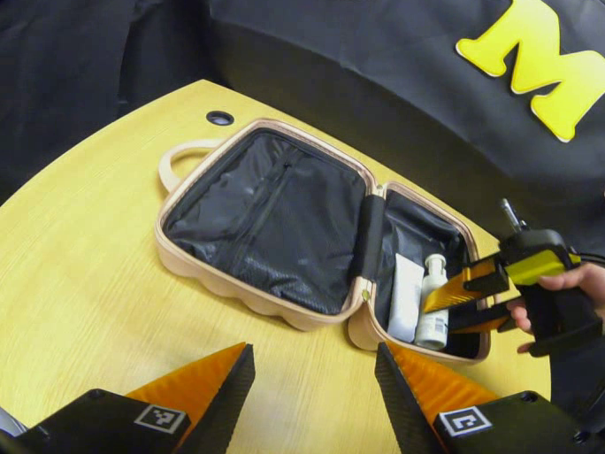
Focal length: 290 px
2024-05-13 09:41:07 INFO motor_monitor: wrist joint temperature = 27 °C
**Question:** Which has the larger depth value, the opened suitcase @ [264, 280] or the surface at [197, 53]? Reply in plain English.
**Answer:** The surface at [197, 53], I'd say.

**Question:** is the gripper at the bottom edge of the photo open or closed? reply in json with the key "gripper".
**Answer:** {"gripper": "open"}

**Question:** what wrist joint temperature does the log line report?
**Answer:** the log reports a wrist joint temperature of 27 °c.

**Question:** how far is the surface at [116, 157] from the opened suitcase @ [264, 280] in real life
Reply in plain English.
**Answer:** I'd say 0.292 metres.

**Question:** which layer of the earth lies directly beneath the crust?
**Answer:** the mantle lies directly beneath the crust.

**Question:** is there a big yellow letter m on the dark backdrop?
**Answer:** yes, there's a big yellow m at the upper right.

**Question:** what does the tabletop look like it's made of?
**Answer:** light wood or wood laminate

